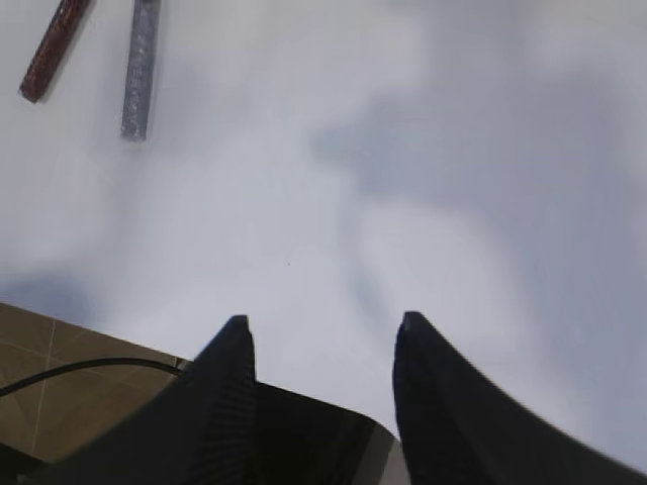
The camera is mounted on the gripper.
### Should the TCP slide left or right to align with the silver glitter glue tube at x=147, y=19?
left

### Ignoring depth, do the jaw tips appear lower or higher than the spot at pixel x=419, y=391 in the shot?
higher

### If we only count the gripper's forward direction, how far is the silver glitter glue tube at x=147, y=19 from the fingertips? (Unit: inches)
approximately 11.0 in

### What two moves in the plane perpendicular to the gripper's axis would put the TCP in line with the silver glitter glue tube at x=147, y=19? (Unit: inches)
4.5 in to the left / 2.3 in up

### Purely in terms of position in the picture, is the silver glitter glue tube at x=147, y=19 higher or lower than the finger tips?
higher

